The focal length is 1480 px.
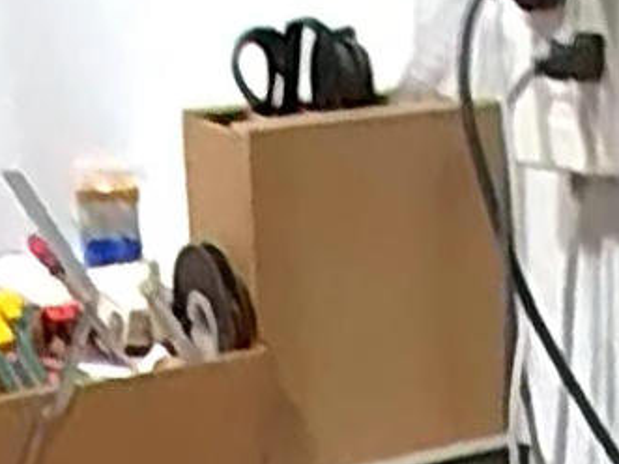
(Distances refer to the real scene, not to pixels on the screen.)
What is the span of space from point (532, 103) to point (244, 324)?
0.227 metres

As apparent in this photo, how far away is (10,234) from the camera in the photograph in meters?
1.894

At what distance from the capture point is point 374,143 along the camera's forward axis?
99.9cm

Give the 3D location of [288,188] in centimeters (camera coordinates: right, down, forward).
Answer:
(-1.5, -3.3, 111.2)

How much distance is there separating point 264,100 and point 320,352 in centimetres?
22.4

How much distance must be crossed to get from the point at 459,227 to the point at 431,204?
28mm

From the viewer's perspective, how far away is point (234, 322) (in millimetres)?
936

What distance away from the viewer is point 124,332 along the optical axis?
1002 mm

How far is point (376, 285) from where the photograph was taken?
1066 mm

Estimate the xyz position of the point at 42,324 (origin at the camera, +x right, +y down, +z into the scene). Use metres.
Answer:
(-0.185, 0.064, 1.019)

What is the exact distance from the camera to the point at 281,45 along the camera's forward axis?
1002 millimetres

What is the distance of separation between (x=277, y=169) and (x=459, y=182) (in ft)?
0.725

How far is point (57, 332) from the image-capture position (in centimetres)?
102.8

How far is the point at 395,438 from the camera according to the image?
112.5 centimetres

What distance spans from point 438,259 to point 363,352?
0.139 meters

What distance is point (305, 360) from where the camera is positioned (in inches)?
45.80

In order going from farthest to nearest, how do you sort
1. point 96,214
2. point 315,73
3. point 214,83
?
1. point 214,83
2. point 96,214
3. point 315,73

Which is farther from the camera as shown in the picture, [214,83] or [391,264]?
[214,83]

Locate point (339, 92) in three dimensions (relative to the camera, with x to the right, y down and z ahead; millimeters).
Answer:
(20, -94, 1009)

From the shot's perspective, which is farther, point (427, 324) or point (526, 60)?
point (427, 324)

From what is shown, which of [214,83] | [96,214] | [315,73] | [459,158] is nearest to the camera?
[459,158]

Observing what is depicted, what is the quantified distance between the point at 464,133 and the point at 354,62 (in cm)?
13.4
